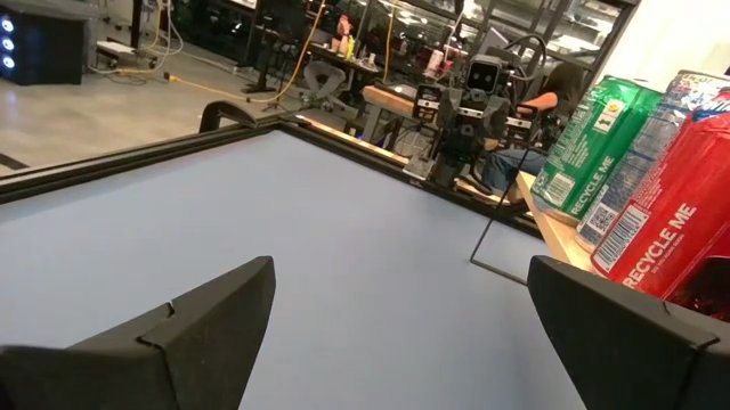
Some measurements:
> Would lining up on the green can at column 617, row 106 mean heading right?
Yes.
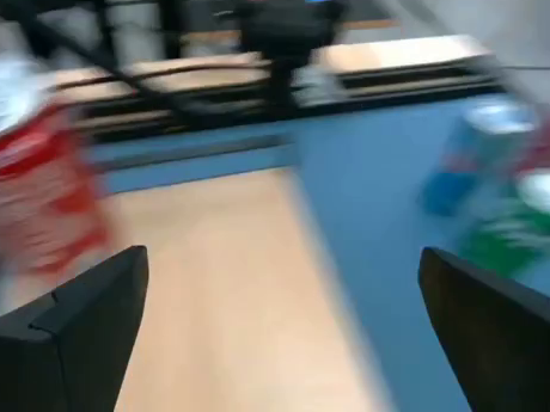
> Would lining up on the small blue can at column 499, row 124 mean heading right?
Yes.
